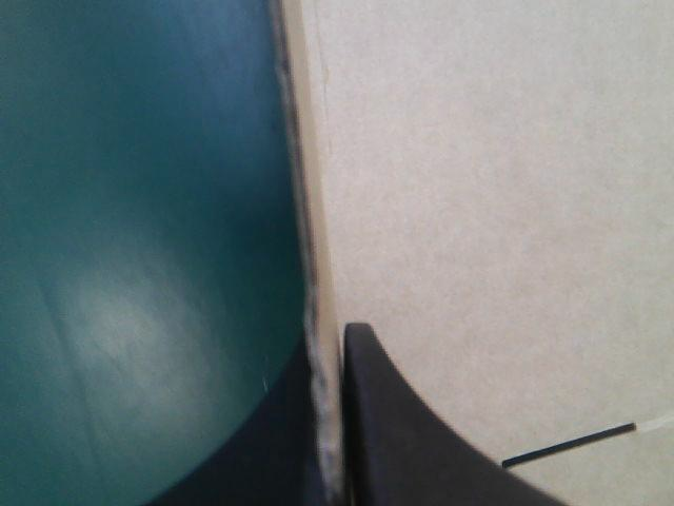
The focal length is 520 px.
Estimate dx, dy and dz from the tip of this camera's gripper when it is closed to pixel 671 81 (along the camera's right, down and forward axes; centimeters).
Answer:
(13.0, -8.8, 8.4)

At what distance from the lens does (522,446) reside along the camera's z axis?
8.46 inches

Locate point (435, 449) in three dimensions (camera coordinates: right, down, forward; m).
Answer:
(0.014, 0.030, 0.070)

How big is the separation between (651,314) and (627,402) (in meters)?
0.038

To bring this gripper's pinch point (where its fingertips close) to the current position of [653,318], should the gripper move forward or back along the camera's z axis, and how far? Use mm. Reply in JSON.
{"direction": "forward", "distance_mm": 94}

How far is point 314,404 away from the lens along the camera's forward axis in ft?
0.274

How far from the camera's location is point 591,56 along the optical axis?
0.660ft

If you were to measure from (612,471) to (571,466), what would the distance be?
18mm

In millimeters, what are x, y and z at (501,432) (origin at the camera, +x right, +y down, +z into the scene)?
(69, 84, 214)

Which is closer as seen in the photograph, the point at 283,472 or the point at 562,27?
the point at 283,472

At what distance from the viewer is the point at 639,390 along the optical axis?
0.217 m

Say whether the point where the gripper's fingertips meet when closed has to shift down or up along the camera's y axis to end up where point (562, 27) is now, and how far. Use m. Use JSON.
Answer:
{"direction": "up", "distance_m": 0.107}

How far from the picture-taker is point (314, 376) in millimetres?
92

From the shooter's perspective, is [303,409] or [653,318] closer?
[303,409]

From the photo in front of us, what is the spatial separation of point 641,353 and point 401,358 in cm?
10.0

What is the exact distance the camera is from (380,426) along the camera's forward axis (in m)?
0.076

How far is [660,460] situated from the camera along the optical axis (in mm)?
220

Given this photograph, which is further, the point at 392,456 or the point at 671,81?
the point at 671,81

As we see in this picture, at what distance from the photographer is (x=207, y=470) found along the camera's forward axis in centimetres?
6.6

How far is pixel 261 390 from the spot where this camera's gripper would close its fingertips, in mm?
100

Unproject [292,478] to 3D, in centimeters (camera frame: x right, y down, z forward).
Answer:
(-0.5, 3.0, 6.3)

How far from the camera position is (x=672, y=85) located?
0.205 meters

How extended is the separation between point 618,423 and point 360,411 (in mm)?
184
